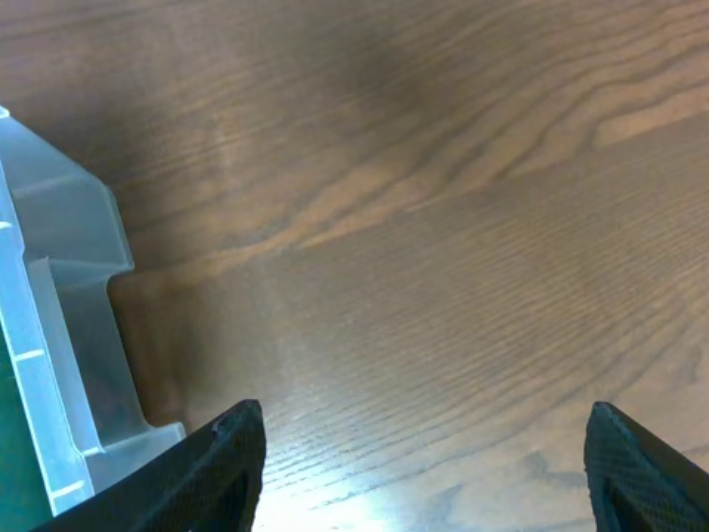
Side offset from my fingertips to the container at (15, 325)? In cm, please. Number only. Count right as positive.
-15.5
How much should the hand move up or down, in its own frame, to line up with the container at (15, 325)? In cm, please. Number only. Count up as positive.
-2.5
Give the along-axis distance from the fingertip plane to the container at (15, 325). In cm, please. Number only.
8.1
